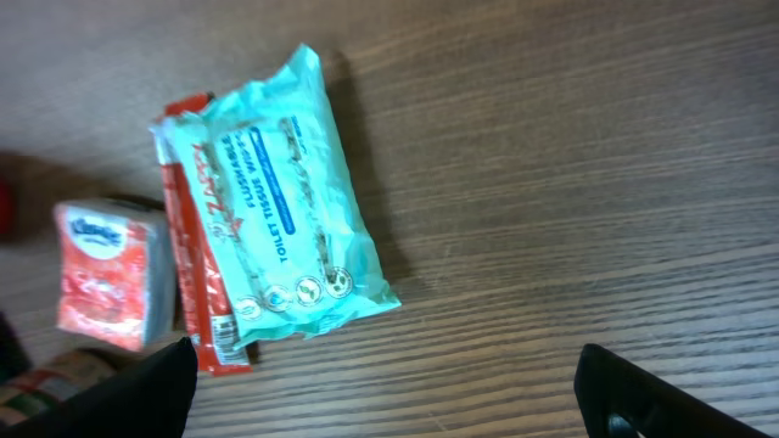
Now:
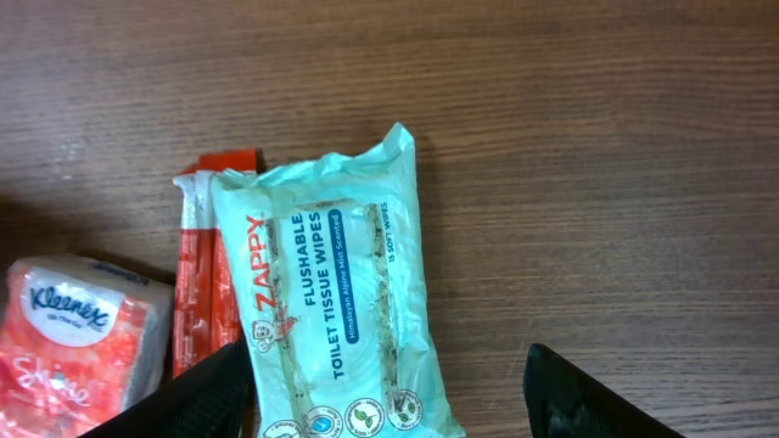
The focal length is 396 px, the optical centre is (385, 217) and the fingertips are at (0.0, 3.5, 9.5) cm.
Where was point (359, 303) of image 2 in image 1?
[290, 201]
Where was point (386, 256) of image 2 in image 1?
[302, 159]
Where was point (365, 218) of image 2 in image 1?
[279, 130]
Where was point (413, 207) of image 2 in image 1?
[324, 116]
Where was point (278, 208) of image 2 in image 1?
[214, 134]
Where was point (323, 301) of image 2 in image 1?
[261, 203]
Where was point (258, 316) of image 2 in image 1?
[211, 219]
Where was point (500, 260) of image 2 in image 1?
[424, 154]
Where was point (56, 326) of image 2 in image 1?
[92, 246]
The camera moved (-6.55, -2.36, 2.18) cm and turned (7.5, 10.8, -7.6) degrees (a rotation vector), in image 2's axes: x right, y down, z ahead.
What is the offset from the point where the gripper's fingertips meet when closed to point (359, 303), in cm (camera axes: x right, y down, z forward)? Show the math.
Same point in image 1: (290, 201)
Lens distortion: small
Without the rotation = (290, 201) rotated by (-7.5, -10.8, 7.6) degrees = (206, 235)
Disparity in x = 206 - 359 = -153 px
Pixels from centre = 206 - 385 = -179 px
Depth = (focal length * move right - pixels from centre * move ahead) / disparity = (396 * (-6.55) - (-179) * 2.18) / (-153) = (-2593.8 - (-390.22)) / (-153) = -2203.58 / (-153) = 14.4 cm
Right of the camera = (x - centre x) * depth / focal length = (359 - 385) * 14.4 / 396 = -0.9 cm
Down from the camera = (y - centre y) * depth / focal length = (303 - 217) * 14.4 / 396 = 3.1 cm
Offset = (right, down, depth) - fingertips = (-0.9, 3.1, 14.4) - (0.0, 3.5, 9.5) = (-0.9, -0.4, 4.9) cm
Is that point where the fingertips would close? no
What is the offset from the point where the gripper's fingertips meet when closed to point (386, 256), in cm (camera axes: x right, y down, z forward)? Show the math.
Same point in image 1: (302, 159)
Lens distortion: small
Without the rotation = (302, 159) rotated by (-7.5, -10.8, 7.6) degrees = (227, 193)
Disparity in x = 227 - 386 = -159 px
Pixels from centre = 227 - 385 = -158 px
Depth = (focal length * move right - pixels from centre * move ahead) / disparity = (396 * (-6.55) - (-158) * 2.18) / (-159) = (-2593.8 - (-344.44)) / (-159) = -2249.36 / (-159) = 14.1 cm
Right of the camera = (x - centre x) * depth / focal length = (386 - 385) * 14.1 / 396 = 0.0 cm
Down from the camera = (y - centre y) * depth / focal length = (256 - 217) * 14.1 / 396 = 1.4 cm
Offset = (right, down, depth) - fingertips = (0.0, 1.4, 14.1) - (0.0, 3.5, 9.5) = (0.0, -2.1, 4.6) cm
Is that point where the fingertips would close? no
